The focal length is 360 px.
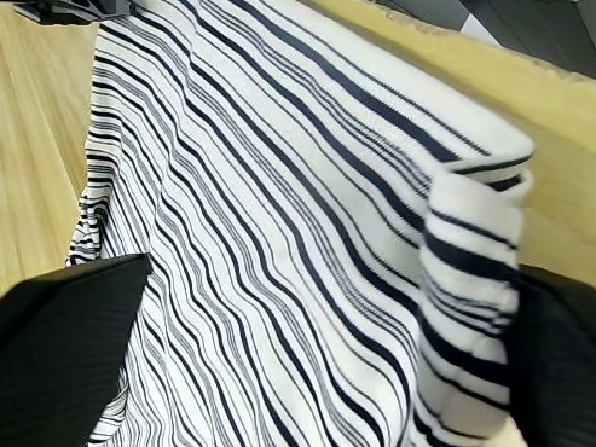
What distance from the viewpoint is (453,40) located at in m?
0.099

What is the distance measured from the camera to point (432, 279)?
0.073 meters

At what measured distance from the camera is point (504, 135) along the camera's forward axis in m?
0.078

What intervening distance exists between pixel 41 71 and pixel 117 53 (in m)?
0.271

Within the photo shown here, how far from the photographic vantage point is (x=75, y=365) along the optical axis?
6.7 cm

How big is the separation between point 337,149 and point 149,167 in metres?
0.152

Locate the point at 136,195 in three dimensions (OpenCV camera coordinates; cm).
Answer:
(-10.4, -1.8, 24.5)

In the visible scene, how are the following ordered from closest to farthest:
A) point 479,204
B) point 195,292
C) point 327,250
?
point 479,204 < point 327,250 < point 195,292

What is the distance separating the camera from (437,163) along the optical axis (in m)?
0.080

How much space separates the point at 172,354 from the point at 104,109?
0.176 meters

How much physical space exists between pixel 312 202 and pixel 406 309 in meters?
0.049

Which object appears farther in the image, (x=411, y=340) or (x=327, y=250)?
(x=327, y=250)

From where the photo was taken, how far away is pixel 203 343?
0.181 m

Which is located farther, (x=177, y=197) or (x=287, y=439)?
(x=177, y=197)

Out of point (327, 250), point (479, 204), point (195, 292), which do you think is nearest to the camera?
point (479, 204)

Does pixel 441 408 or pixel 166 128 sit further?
pixel 166 128

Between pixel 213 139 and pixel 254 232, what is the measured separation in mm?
52

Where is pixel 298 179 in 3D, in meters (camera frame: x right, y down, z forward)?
(0.000, -0.016, 0.133)

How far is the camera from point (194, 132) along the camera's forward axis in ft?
0.618

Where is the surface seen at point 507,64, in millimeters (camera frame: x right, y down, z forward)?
(51, -39, 90)

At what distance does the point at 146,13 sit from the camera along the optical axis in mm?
222

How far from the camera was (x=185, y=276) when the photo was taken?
19.4 centimetres

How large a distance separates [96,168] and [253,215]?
0.612 ft
